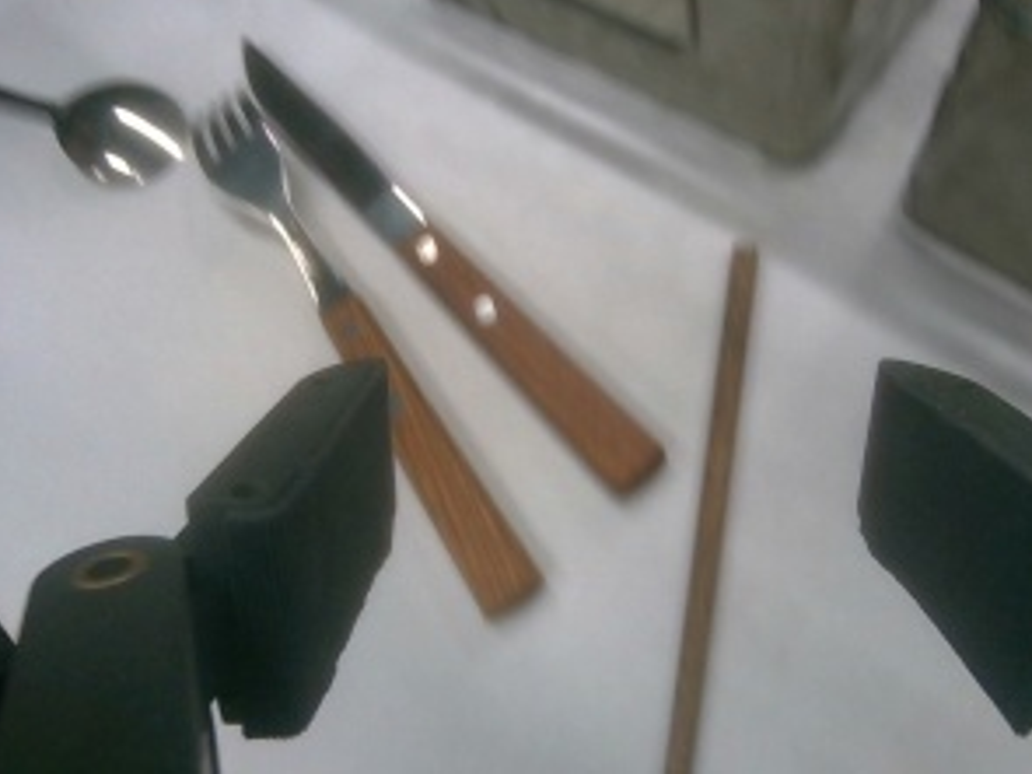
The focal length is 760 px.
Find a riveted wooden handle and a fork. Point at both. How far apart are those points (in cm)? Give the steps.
Riveted wooden handle: pixel (617, 450), depth ≈ 18.6 cm
Fork: pixel (236, 152), depth ≈ 23.6 cm
Offset in the image plane ≈ 14.3 cm
Depth offset = 23.6 - 18.6 = 5.0 cm
Distance = √(offset in the image plane² + depth offset²) = √(14.3² + 5.0²) = 15.1 cm
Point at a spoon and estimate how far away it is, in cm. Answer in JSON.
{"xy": [120, 124], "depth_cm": 27.0}
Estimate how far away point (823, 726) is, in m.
0.167
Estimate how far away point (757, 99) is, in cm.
18.8
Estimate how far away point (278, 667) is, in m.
0.068
